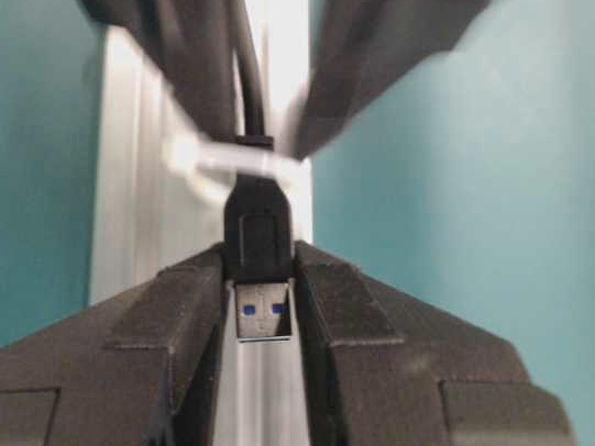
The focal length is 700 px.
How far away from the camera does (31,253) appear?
218mm

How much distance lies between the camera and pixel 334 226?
22.3 cm

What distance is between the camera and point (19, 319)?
0.212 m

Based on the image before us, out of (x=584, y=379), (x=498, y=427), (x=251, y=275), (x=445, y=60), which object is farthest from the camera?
(x=445, y=60)

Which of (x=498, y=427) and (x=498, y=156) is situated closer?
(x=498, y=427)

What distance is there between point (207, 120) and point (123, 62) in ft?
0.319

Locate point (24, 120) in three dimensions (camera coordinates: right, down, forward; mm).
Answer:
(-90, -34, 229)

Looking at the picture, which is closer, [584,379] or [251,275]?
[251,275]

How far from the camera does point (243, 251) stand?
0.511 ft

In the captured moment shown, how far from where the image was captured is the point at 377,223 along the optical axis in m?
0.224

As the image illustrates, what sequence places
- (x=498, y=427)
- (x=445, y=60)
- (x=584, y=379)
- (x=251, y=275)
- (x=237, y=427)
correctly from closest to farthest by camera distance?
(x=498, y=427) → (x=251, y=275) → (x=237, y=427) → (x=584, y=379) → (x=445, y=60)

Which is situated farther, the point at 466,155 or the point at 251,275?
the point at 466,155

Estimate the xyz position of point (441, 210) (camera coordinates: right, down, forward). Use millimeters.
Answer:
(46, -4, 226)

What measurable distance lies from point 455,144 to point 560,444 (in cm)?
17.1

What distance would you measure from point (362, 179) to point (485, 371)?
0.149 metres

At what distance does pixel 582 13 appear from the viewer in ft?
0.806

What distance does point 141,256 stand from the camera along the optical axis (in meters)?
0.197

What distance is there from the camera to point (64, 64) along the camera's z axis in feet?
0.771

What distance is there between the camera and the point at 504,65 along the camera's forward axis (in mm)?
240

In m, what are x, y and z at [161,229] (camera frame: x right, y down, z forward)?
(-0.039, 0.002, 0.199)

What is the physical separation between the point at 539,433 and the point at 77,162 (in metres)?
0.187

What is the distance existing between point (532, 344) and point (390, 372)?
0.148 metres
